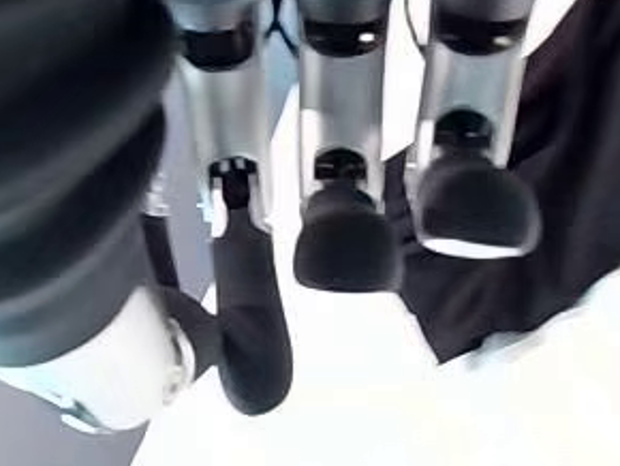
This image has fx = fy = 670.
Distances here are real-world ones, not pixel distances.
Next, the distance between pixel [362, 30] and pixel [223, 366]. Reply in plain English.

roughly 7.6 cm

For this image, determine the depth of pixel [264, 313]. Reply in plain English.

15.0 cm, roughly.

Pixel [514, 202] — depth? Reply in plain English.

12.9 cm.

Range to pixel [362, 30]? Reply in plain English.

Approximately 13.3 cm.

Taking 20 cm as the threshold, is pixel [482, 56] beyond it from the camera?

No

